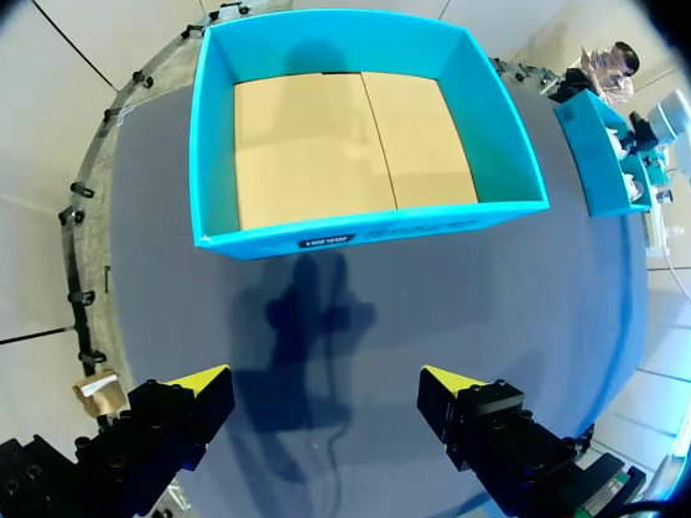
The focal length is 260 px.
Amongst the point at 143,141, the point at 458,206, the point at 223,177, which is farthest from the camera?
the point at 143,141

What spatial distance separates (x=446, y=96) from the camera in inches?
14.80

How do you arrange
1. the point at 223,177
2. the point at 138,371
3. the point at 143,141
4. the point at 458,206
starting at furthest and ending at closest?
1. the point at 143,141
2. the point at 138,371
3. the point at 223,177
4. the point at 458,206

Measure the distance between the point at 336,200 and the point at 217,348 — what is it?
25.8 cm

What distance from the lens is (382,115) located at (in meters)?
0.36

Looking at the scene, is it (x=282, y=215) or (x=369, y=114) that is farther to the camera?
(x=369, y=114)

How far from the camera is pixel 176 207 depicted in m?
0.32

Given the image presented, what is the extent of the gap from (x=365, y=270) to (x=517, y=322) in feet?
0.95

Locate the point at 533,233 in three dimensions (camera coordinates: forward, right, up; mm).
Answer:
(395, 349, 51)

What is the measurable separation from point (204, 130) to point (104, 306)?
1202mm

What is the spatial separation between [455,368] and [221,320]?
1.144ft

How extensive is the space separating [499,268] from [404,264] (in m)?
0.17

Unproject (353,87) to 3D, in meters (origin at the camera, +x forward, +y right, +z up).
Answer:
(0.360, 0.018, 0.278)

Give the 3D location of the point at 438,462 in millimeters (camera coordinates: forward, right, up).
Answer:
(339, 175, -356)

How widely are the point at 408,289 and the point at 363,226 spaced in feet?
0.54

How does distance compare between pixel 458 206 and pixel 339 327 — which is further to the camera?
pixel 339 327

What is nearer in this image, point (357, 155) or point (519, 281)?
point (357, 155)

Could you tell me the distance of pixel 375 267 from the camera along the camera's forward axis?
347 millimetres

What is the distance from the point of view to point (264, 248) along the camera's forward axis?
251 mm

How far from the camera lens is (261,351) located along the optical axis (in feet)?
1.04

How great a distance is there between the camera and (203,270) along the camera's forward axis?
12.37 inches

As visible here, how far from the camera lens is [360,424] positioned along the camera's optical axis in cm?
32.7

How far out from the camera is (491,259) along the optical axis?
1.229 feet
